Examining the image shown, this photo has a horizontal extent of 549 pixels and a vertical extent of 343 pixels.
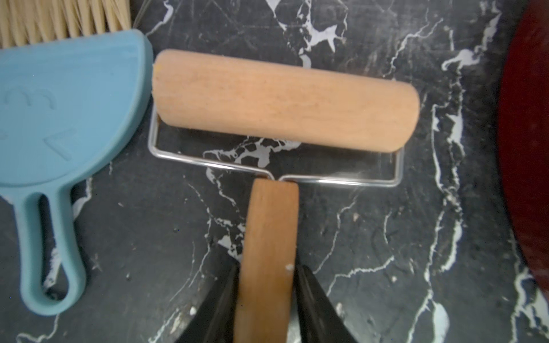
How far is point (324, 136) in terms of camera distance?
84mm

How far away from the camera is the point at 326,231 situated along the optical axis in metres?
0.100

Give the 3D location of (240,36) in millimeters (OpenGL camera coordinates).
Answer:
(-15, 67, -104)

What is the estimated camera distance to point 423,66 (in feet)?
0.353

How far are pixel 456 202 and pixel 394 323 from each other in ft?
0.227

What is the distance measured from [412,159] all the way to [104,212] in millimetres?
163

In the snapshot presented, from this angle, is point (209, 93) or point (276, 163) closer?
point (209, 93)

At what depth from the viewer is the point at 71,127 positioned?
9.1cm

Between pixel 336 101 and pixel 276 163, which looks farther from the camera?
pixel 276 163

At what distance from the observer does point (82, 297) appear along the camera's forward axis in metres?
0.093

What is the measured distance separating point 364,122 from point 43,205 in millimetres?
157

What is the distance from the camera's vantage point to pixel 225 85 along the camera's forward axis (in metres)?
0.080

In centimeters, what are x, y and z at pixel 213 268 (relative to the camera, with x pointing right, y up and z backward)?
(-2.8, -4.8, -9.7)

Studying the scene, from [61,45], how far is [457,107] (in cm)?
20.8

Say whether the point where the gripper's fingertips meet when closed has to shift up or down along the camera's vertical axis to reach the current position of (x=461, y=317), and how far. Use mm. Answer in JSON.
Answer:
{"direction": "down", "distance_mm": 24}

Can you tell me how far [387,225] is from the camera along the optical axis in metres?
0.102

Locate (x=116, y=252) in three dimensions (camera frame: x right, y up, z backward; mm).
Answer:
(-75, -39, -95)

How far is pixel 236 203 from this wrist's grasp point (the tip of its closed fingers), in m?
0.037

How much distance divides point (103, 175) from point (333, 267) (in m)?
0.126

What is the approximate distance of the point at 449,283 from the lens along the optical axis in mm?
102

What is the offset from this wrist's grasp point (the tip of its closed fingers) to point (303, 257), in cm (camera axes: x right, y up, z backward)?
(1.8, 0.7, -0.3)

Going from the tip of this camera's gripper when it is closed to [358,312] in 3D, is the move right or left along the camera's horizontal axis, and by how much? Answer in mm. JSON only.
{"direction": "right", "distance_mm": 46}

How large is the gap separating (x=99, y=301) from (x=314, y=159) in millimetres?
126

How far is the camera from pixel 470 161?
0.106 metres
